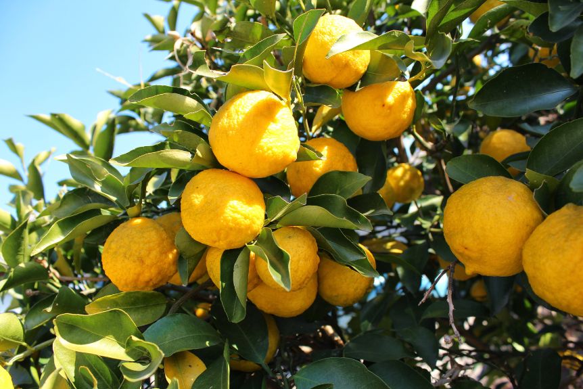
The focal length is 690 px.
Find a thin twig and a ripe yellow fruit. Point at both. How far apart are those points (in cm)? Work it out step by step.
Thin twig: at (451, 305), depth ≈ 50.2 cm
Ripe yellow fruit: at (490, 224), depth ≈ 50.9 cm
Offset across the image ≈ 6.6 cm
Depth offset = 50.9 − 50.2 = 0.7 cm
Distance = √(offset across the image² + depth offset²) = √(6.6² + 0.7²) = 6.6 cm
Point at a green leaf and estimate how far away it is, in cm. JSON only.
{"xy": [522, 90], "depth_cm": 60.6}
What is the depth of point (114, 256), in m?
0.57
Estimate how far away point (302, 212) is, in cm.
53.6
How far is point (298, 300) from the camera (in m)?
0.60
